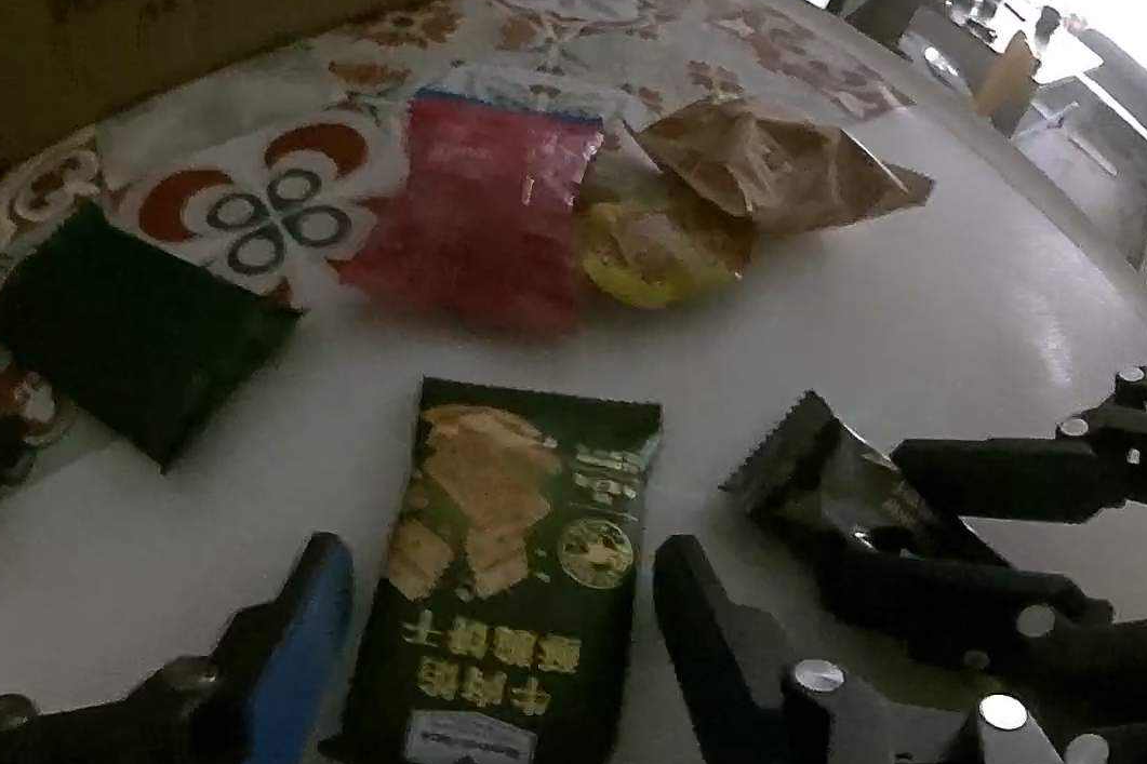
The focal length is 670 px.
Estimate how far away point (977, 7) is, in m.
1.377
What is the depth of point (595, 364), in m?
0.155
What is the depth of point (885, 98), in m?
0.255
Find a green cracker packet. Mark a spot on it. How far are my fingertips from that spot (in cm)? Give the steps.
Where the fingertips would meet: pixel (501, 552), depth: about 13.1 cm
Green cracker packet: pixel (495, 646), depth: about 10.6 cm
Ahead = object depth - fingertip depth = 10.6 - 13.1 = -2.5 cm
Right of the fingertips: about -0.1 cm
Down from the fingertips: about 1.0 cm
Straight-line distance = sqrt(ahead^2 + right^2 + down^2) = sqrt((-2.5)^2 + (-0.1)^2 + 1.0^2) = 2.7 cm
